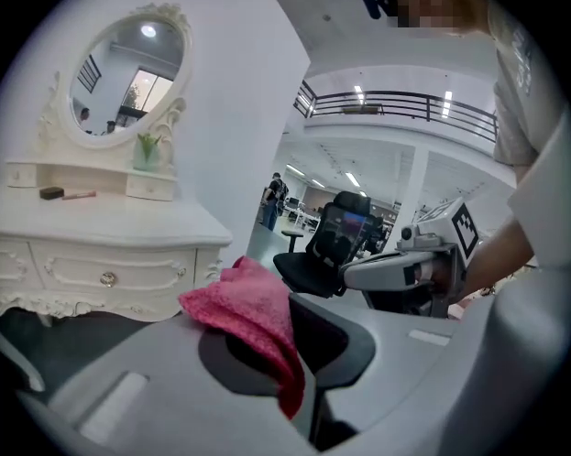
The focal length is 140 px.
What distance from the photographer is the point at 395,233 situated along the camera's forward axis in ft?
6.04

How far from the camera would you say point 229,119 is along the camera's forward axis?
0.59m

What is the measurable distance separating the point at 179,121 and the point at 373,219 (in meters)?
1.49

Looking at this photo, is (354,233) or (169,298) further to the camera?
(354,233)

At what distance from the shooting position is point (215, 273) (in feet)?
1.25

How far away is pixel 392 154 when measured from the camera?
2.32m

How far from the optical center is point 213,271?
1.226 feet

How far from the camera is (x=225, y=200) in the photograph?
77.9 cm

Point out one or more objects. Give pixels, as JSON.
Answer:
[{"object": "pink cloth", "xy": [249, 309]}]

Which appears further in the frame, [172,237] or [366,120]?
[366,120]

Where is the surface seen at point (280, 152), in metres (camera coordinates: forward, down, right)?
(4.364, -2.605, -0.181)

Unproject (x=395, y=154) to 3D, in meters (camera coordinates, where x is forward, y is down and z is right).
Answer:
(2.256, -1.544, 2.341)

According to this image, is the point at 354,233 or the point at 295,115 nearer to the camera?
the point at 354,233

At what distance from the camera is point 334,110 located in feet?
9.35

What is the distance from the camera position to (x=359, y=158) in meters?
3.58

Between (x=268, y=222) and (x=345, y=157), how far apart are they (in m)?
3.23

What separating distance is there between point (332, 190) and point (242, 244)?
474.0 cm

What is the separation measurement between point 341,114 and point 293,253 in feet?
10.60
